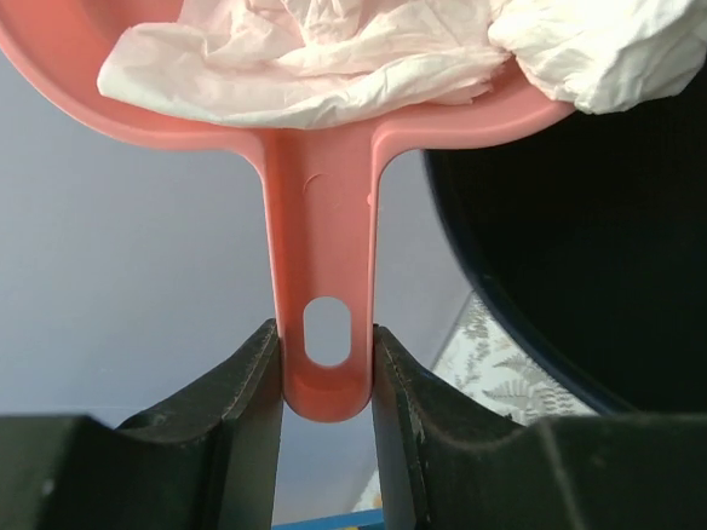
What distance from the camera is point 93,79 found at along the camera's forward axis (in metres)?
0.103

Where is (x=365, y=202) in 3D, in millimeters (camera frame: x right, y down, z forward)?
(3, -15, 112)

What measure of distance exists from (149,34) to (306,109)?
35 millimetres

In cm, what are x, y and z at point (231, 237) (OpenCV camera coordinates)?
(-9.9, -2.2, 38.3)

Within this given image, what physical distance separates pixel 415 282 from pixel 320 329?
10.7 cm

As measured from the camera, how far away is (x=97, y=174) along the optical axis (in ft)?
1.053

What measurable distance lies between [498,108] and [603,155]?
84mm

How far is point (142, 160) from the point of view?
0.327m

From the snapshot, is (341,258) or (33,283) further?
(33,283)

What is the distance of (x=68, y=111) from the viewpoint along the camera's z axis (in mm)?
96

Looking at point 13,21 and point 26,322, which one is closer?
point 13,21

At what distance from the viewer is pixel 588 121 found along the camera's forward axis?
0.172 m

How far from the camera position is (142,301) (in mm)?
384

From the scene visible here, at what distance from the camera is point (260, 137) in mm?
103

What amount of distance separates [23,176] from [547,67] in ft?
1.085

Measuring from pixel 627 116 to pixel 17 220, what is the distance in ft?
1.188

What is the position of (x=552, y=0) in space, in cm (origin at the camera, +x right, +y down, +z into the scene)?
(4.1, -5.5, 10.0)

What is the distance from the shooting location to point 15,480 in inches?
1.19

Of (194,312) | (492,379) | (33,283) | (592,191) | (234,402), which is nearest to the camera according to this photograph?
(234,402)

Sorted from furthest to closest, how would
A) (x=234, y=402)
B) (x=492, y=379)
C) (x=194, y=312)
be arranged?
(x=492, y=379) > (x=194, y=312) > (x=234, y=402)

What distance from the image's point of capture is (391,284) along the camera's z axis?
1.544 feet

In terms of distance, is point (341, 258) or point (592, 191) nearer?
point (341, 258)

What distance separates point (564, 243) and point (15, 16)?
0.501 ft
